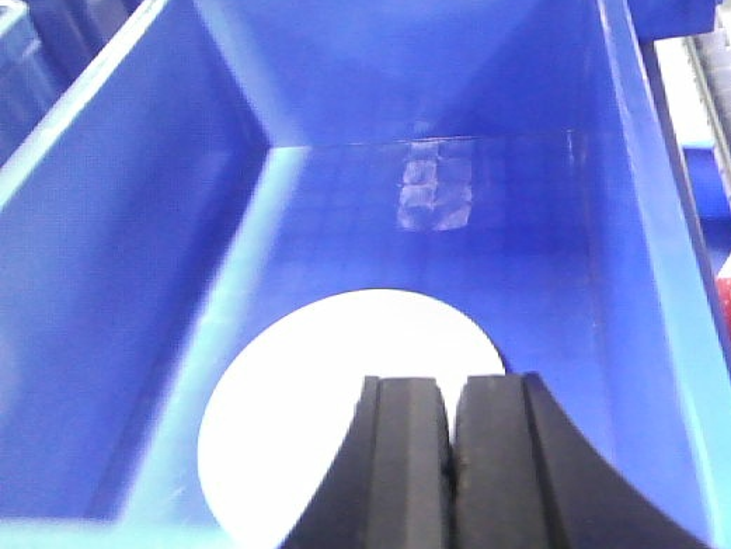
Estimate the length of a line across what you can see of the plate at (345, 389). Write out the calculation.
Real span ≈ 17.6 cm
Edge pixels: (200, 485), (461, 314)
Span in the image = √((461 − 200)² + (485 − 314)²) = 312 px
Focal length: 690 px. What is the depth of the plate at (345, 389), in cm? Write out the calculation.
Depth = focal length × real span / span in the image = 690 × 17.6 / 312 = 38.9 cm
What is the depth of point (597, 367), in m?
0.439
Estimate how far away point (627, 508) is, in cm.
8.0
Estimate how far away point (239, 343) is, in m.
0.493
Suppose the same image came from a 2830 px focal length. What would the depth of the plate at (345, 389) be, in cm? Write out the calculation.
Depth = focal length × real span / span in the image = 2830 × 17.6 / 312 = 159.6 cm
